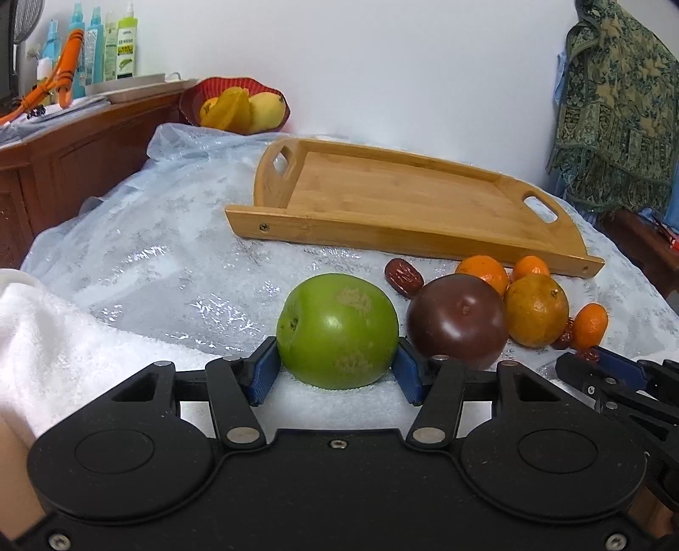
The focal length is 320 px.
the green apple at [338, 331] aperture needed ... 5.5cm
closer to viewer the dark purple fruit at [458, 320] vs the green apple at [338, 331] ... The green apple
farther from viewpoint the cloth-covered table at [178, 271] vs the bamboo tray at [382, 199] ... The bamboo tray
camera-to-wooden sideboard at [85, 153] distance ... 28.8cm
